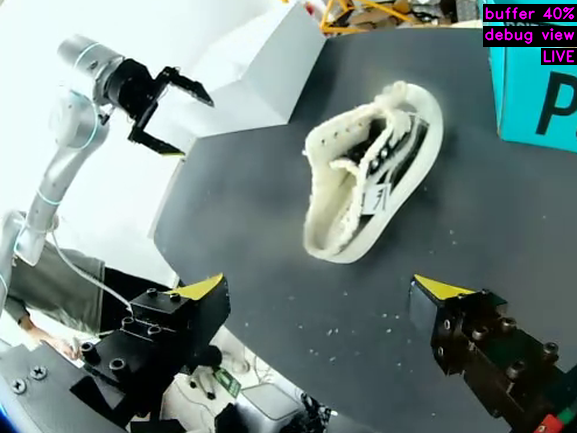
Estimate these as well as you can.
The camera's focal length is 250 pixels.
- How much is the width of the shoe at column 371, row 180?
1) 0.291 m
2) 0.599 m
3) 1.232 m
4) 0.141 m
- 4
